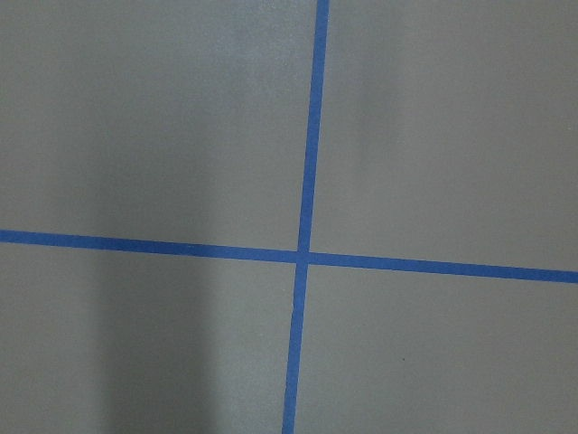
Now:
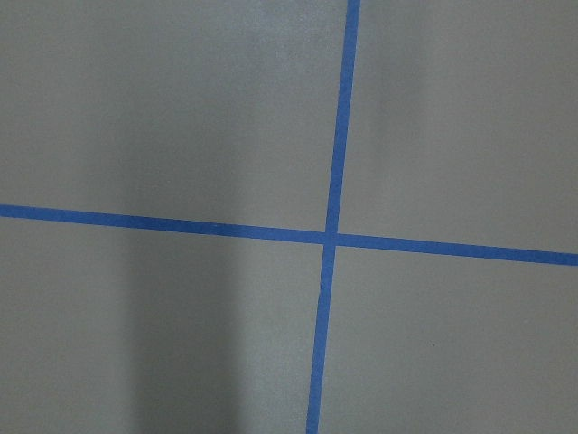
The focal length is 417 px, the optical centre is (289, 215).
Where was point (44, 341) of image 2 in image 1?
[14, 366]
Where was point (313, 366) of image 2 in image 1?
[287, 384]
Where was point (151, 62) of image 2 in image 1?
[124, 87]
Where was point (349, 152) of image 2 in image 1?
[319, 173]
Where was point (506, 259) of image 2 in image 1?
[471, 275]
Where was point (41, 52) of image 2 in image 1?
[13, 77]
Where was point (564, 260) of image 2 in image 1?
[526, 275]
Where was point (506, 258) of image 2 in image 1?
[471, 273]
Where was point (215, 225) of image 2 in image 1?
[188, 246]
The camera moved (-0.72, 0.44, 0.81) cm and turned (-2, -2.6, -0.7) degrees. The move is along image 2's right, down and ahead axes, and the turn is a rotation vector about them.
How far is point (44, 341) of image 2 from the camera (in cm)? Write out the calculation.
Same point in image 1: (14, 366)
Lens distortion: small
With the camera's turn undone = (14, 366) rotated by (2, 2.6, 0.7) degrees = (42, 343)
Shift in x = 42 - 44 = -2 px, too small to triangulate
Depth by eye ≈ 34.2 cm
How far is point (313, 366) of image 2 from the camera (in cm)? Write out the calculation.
Same point in image 1: (287, 384)
Lens distortion: small
With the camera's turn undone = (287, 384) rotated by (2, 2.6, 0.7) degrees = (304, 367)
Shift in x = 304 - 313 = -9 px, too small to triangulate
Depth by eye ≈ 34.4 cm
